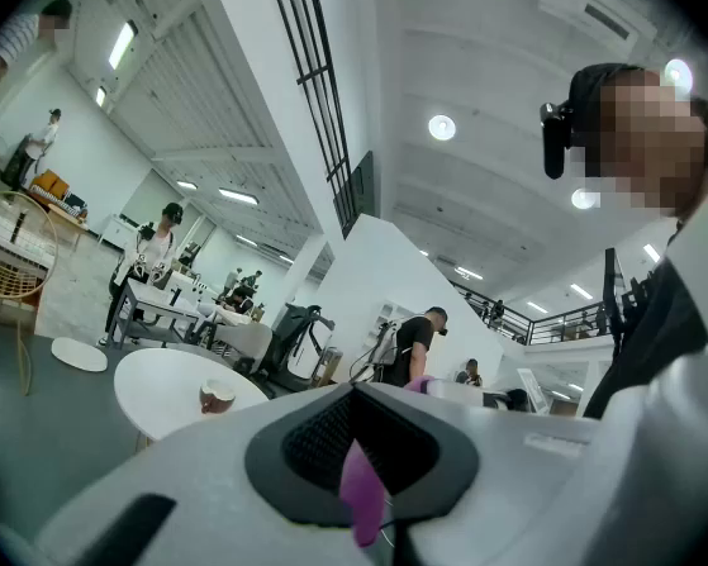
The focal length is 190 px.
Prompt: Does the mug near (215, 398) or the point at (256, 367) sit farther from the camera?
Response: the point at (256, 367)

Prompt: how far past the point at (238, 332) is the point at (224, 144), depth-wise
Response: The point at (224, 144) is 1.08 m farther back.

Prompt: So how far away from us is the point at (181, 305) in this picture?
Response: I'd say 1.52 m.

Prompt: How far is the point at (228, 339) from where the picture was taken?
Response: 1.30 m or so.

